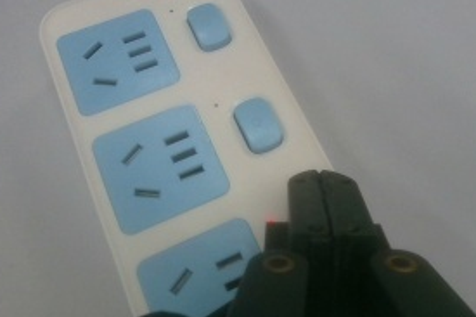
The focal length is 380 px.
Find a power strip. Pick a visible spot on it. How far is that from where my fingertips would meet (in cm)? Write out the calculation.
Where the fingertips would meet: at (314, 200), depth ≈ 11.2 cm
Power strip: at (194, 139), depth ≈ 12.0 cm
Ahead = object depth - fingertip depth = 12.0 - 11.2 = 0.8 cm
Right of the fingertips ≈ -3.7 cm
Down from the fingertips ≈ -1.9 cm
Straight-line distance = sqrt(ahead^2 + right^2 + down^2) = sqrt(0.8^2 + (-3.7)^2 + (-1.9)^2) = 4.2 cm
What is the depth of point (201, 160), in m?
0.12
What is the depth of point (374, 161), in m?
0.15
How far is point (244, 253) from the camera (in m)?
0.11
